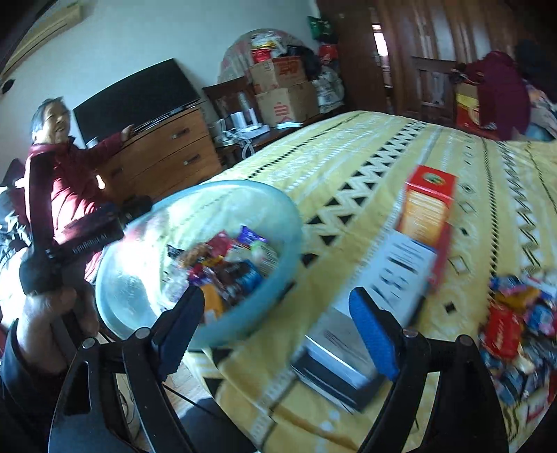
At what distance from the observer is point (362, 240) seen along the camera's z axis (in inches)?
15.18

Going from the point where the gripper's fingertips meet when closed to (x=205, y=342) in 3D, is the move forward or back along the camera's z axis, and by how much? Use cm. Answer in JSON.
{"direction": "forward", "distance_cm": 5.0}

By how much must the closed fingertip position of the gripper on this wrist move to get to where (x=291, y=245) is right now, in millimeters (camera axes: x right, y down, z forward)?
(15, -21, 115)

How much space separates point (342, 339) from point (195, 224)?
468 mm

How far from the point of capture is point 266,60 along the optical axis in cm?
124.0

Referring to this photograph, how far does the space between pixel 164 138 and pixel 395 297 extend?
4.085 ft

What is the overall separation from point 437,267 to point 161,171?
1.264 m

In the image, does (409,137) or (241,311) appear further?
(409,137)

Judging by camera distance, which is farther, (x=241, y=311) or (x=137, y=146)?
(x=137, y=146)

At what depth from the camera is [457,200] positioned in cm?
39.0

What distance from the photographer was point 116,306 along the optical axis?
23.3 centimetres

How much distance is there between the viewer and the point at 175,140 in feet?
3.395

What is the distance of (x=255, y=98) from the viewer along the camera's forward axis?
59.75 inches

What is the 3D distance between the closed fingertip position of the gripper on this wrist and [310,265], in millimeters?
237

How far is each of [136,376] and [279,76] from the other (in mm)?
1768

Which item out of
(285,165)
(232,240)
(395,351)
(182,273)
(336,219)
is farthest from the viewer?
(285,165)

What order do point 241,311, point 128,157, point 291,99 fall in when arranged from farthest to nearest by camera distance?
point 291,99 > point 128,157 > point 241,311

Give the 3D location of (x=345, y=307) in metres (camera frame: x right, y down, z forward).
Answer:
(0.057, 0.063, 0.165)

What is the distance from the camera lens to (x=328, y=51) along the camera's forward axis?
1774 millimetres

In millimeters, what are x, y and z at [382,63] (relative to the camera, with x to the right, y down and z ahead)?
(1053, -1693, 1455)

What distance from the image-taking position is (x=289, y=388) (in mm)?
216

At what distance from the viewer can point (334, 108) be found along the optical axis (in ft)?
5.757

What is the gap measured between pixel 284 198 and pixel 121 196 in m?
1.059

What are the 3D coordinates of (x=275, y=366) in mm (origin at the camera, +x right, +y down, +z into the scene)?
(-3, 175, 238)

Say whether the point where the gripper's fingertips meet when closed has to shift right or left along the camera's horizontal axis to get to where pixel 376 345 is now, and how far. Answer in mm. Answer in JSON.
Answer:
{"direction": "right", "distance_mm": 43}

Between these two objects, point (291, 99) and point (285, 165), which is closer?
point (285, 165)

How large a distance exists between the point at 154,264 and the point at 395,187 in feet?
2.009
